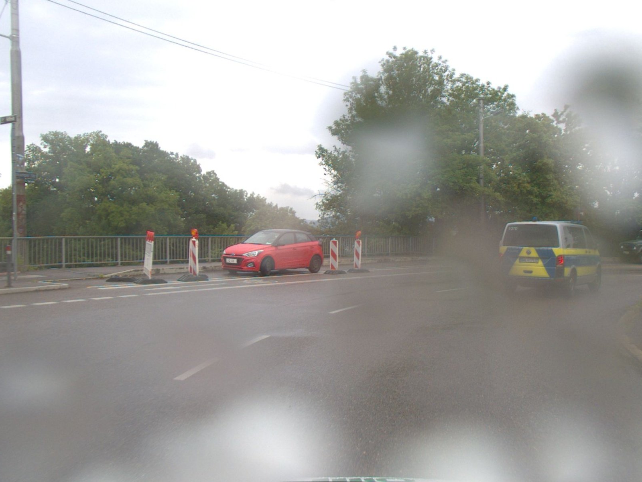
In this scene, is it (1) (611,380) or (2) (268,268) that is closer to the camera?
(1) (611,380)

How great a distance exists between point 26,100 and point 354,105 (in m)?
29.1

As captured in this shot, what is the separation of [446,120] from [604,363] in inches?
1410

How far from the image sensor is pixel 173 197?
68955 mm

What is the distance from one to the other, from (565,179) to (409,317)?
32751 mm

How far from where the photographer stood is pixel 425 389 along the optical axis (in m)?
6.78

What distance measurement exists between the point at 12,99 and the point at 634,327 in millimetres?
18854

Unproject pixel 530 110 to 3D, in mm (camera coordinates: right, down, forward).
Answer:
(13044, -7732, 40170)

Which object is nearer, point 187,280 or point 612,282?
point 187,280

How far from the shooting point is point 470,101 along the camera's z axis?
50.6 meters

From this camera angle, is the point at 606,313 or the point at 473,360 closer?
the point at 473,360

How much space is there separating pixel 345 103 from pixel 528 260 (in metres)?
32.4

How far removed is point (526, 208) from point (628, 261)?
6655 mm

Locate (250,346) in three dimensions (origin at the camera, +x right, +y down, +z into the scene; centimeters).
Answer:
(-96, 138, 893)

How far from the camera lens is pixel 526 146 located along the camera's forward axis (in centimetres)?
4040

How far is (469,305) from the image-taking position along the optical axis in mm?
14756

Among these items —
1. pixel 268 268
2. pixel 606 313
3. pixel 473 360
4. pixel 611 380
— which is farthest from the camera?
pixel 268 268

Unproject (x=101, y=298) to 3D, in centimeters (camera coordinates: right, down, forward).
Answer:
(-473, 118, 1405)

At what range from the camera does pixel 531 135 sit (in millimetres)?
39101

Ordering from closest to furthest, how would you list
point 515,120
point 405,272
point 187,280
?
point 187,280 → point 405,272 → point 515,120

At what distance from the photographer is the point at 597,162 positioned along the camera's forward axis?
147 ft

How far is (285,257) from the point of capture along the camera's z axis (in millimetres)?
22150

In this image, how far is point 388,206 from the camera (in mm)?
37149
